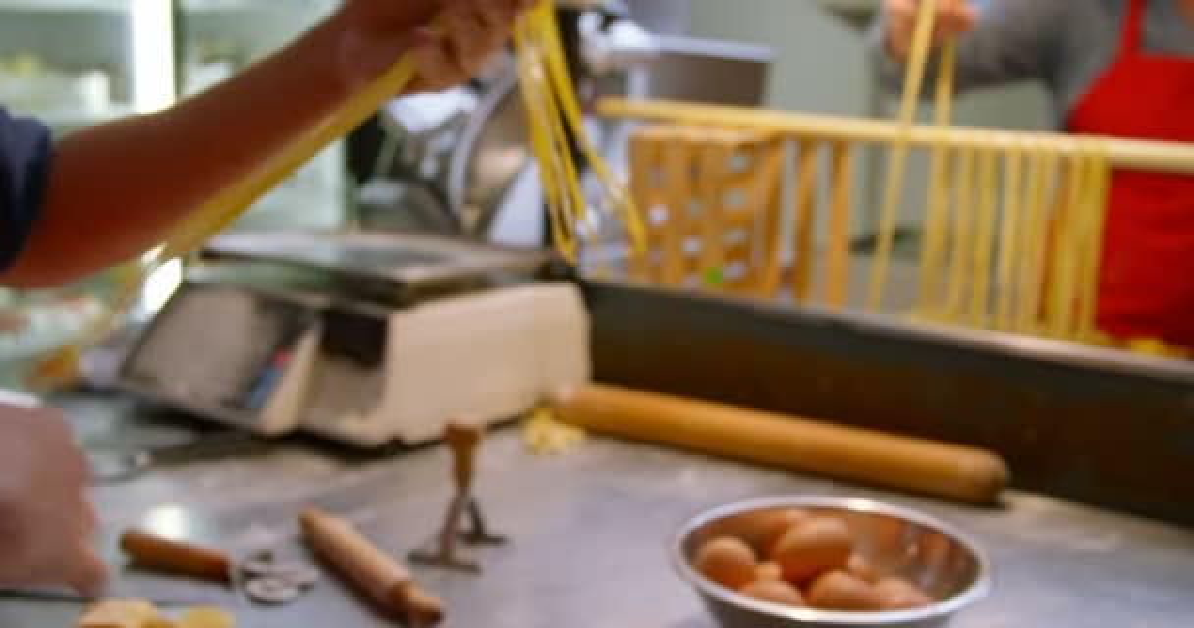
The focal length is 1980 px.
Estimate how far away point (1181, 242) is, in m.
1.903
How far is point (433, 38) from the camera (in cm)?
137.5
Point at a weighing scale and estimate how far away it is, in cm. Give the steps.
Position in the image: (362, 334)
Edges: (134, 346), (586, 326)
Size in the image = √((586 - 134)² + (346 - 326)²) = 452 px
Physical size ≈ 41.9 cm
Distance from the camera = focal length × physical size / size in the image = 1980 × 41.9 / 452 = 183.5 cm
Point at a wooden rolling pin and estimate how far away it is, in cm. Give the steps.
Position in the image: (786, 440)
Edges: (554, 401), (1006, 483)
Size in the image = √((1006 - 554)² + (483 - 401)²) = 459 px
Physical size ≈ 40.9 cm
Distance from the camera = focal length × physical size / size in the image = 1980 × 40.9 / 459 = 176.4 cm
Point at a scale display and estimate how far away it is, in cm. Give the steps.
Position in the image: (218, 348)
Edges: (124, 371), (311, 324)
Size in the image = √((311 - 124)² + (371 - 324)²) = 193 px
Physical size ≈ 17.9 cm
Distance from the camera = focal length × physical size / size in the image = 1980 × 17.9 / 193 = 183.6 cm
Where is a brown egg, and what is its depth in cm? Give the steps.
Position in the image: (814, 548)
Edges: (776, 562), (849, 532)
Size in the image = √((849 - 776)² + (562 - 532)²) = 79 px
Physical size ≈ 5.8 cm
Distance from the camera = focal length × physical size / size in the image = 1980 × 5.8 / 79 = 145.4 cm
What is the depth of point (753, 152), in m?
1.944
